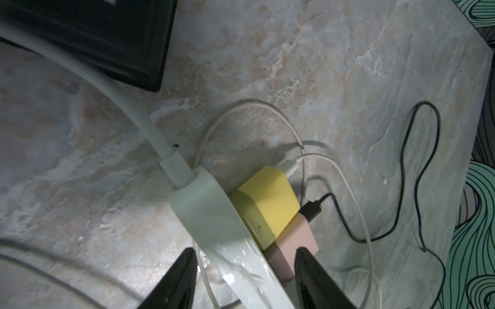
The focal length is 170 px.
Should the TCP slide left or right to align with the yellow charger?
To center on the yellow charger, the arm must translate right.

